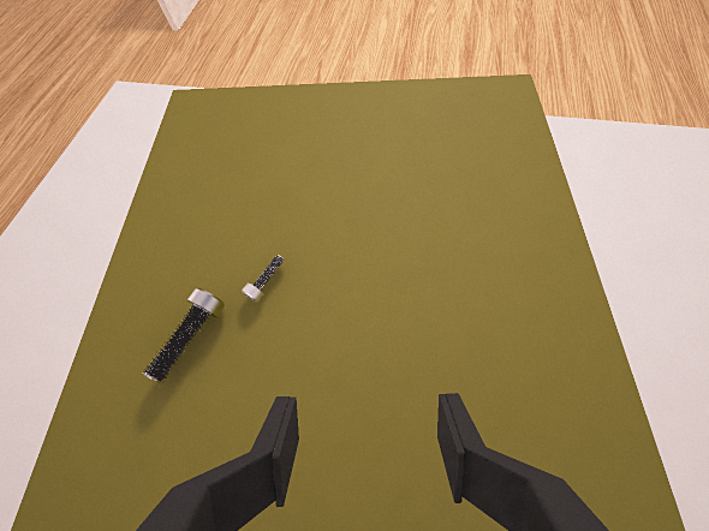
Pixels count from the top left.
left/right distance from the fingertips to the bolt @ column 262, row 280
1) left by 79 mm 2) right by 79 mm
1
The point at column 176, row 459: how do the jaws need to move on all three axes to get there?
1) left by 122 mm, up by 89 mm and forward by 74 mm 2) right by 122 mm, up by 89 mm and forward by 74 mm 3) right by 122 mm, down by 89 mm and forward by 74 mm 4) left by 122 mm, down by 89 mm and forward by 74 mm
4
Need the left-right offset of the point at column 428, row 465 wrt the fingertips.
1) right by 38 mm 2) left by 38 mm
1
What is the Euclidean distance from the gripper fingertips to the bolt @ column 182, row 335?
1) 255 mm 2) 172 mm
2
Operator question: is the point at column 611, row 404 to the gripper's left in this view?
1) Yes 2) No
2
